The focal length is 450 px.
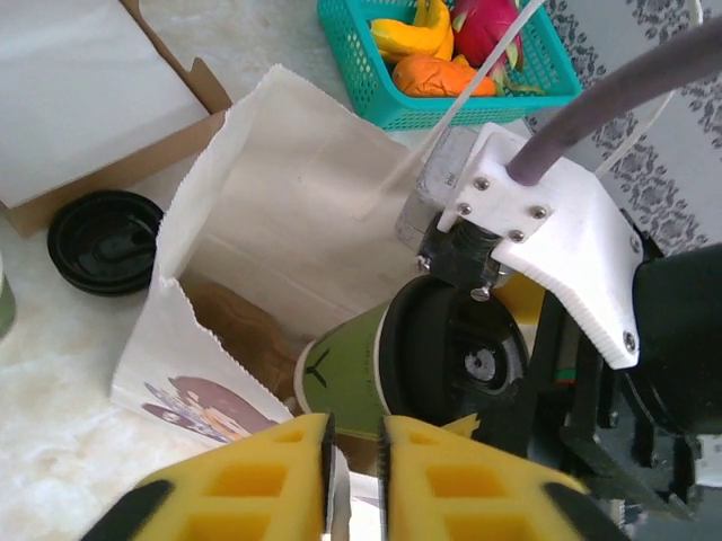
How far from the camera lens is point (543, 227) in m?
0.12

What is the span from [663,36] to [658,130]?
0.409 feet

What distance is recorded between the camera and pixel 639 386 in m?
0.13

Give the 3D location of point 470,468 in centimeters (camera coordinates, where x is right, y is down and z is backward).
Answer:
(1.9, 3.2, -7.2)

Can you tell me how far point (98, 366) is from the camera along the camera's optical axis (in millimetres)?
354

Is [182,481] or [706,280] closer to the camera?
[182,481]

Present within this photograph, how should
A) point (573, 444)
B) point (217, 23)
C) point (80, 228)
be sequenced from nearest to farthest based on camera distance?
point (573, 444) < point (80, 228) < point (217, 23)

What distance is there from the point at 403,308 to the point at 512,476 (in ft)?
0.44

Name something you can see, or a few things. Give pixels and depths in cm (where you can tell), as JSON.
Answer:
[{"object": "takeout coffee", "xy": [345, 381], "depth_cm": 21.8}, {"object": "bag", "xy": [282, 192]}, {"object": "cardboard box", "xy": [79, 90], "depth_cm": 39.8}]

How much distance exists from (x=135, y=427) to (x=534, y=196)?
0.36 m

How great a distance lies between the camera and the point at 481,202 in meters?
0.11

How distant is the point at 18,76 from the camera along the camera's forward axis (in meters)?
0.38

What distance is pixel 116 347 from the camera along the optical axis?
1.195 feet

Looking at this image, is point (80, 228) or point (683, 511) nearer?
point (683, 511)

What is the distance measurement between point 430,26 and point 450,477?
64.0cm

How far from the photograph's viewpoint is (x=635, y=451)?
124 millimetres

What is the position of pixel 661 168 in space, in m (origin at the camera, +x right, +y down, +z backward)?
(0.465, -0.160, -0.663)

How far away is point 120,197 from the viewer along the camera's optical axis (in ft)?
1.22
